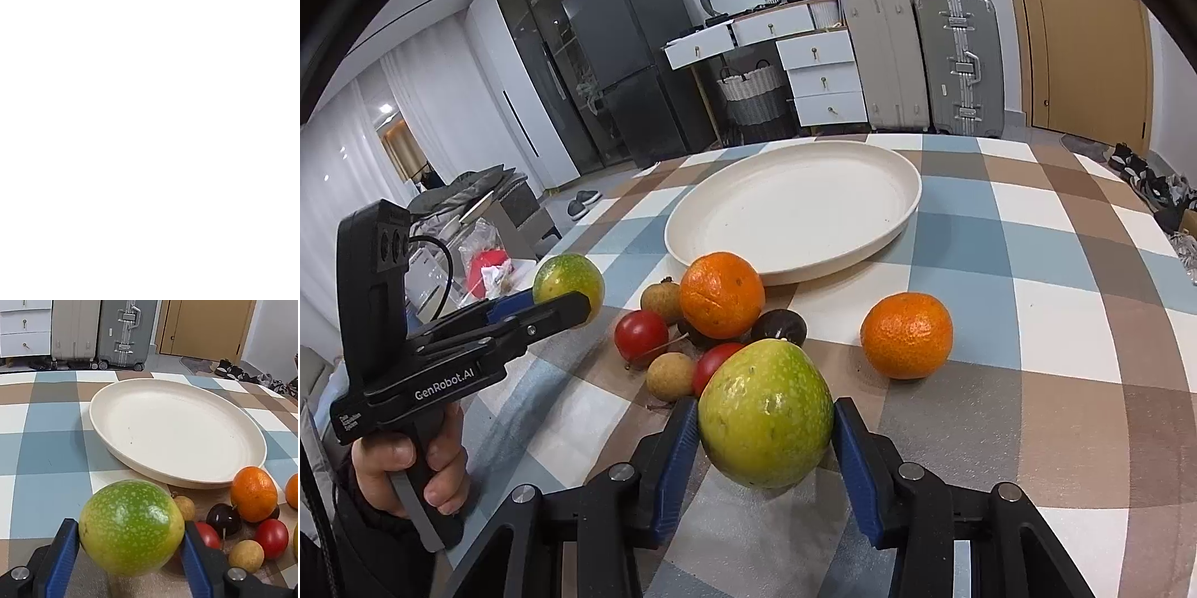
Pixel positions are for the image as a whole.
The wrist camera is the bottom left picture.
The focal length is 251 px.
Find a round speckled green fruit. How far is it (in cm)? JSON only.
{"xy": [131, 527], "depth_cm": 9.7}
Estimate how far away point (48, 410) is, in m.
0.317
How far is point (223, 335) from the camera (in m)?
2.569
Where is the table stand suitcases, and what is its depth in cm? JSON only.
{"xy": [130, 315], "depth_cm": 171.1}
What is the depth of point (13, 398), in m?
0.333
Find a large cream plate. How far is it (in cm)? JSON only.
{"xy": [176, 433], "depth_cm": 30.5}
